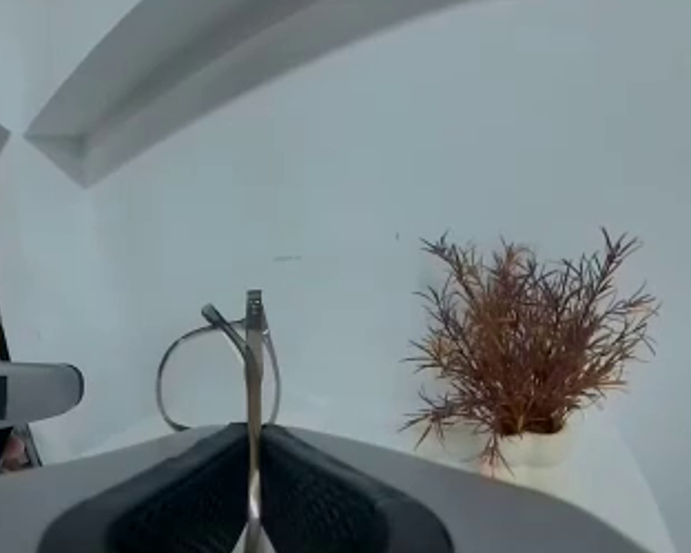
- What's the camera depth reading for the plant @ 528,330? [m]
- Approx. 0.329 meters.
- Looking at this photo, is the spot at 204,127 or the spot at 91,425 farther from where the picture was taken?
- The spot at 91,425.
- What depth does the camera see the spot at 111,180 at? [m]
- Approx. 0.646 meters.
